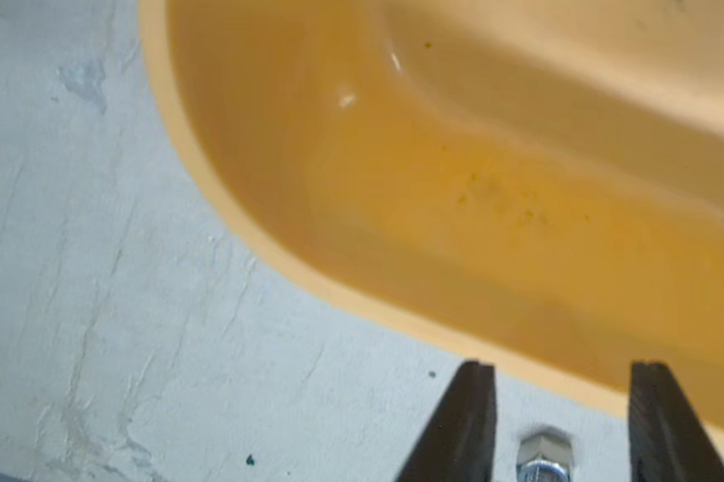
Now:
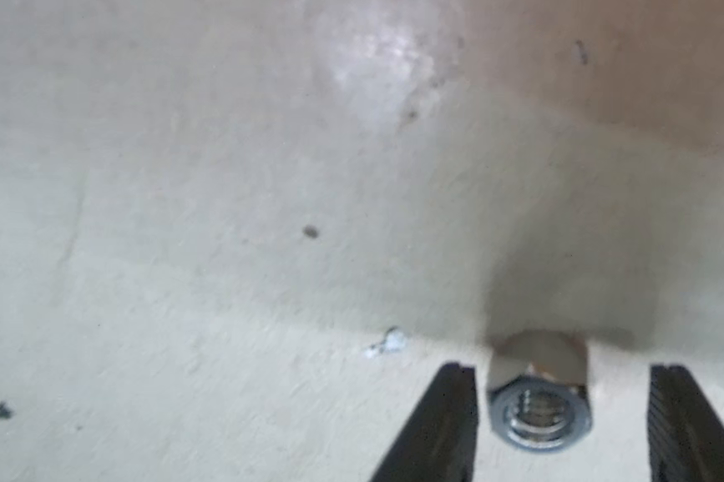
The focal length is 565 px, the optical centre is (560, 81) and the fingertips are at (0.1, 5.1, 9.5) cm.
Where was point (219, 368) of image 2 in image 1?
[373, 443]
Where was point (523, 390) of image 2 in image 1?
[535, 467]
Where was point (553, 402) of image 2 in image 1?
[551, 475]
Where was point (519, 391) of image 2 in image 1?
[533, 467]
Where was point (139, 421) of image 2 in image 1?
[323, 472]
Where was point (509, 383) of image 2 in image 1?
[528, 461]
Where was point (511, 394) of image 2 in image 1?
[528, 467]
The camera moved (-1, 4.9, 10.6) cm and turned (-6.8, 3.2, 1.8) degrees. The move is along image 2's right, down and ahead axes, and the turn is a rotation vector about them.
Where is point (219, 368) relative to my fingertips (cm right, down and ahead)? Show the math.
Match in image 1: (373, 443)
Lens distortion: small
Corrected for the turn = (373, 443) rotated by (6.8, -3.2, -1.8) degrees = (361, 366)
Parallax in x = 361 - 219 = 142 px
Pixels from centre = 361 - 560 = -199 px
Depth = (focal length * move right - pixels from centre * move ahead) / parallax = (565 * (-1) - (-199) * 10.6) / 142 = (-565 - (-2109.4)) / 142 = 1544.4 / 142 = 10.9 cm
Right of the camera ≈ -6.7 cm
Down from the camera ≈ 5.1 cm
From the fingertips = (right, down, depth) - fingertips = (-6.7, 5.1, 10.9) - (0.1, 5.1, 9.5) = (-6.8, 0.0, 1.4) cm
Would the fingertips close on that exact spot? no
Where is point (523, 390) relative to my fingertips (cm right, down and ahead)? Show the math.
Match in image 1: (535, 467)
Lens distortion: small, but non-square pixels can throw off triangulation
Depth by eye ≈ 9.8 cm
Right of the camera ≈ -0.7 cm
Down from the camera ≈ 5.0 cm
From the fingertips = (right, down, depth) - fingertips = (-0.7, 5.0, 9.8) - (0.1, 5.1, 9.5) = (-0.8, -0.1, 0.3) cm
Would the fingertips close on that exact spot? yes
